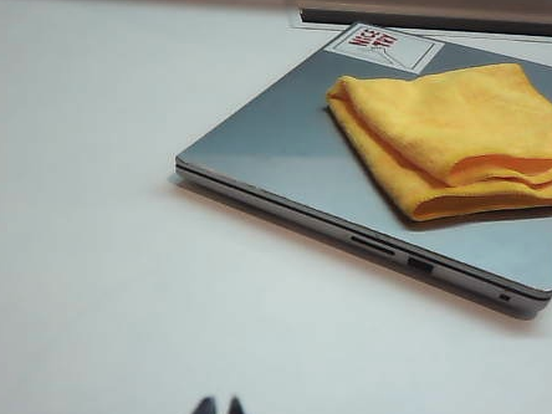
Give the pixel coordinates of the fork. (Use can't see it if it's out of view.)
can't see it
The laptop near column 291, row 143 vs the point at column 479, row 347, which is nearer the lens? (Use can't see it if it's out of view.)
The point at column 479, row 347.
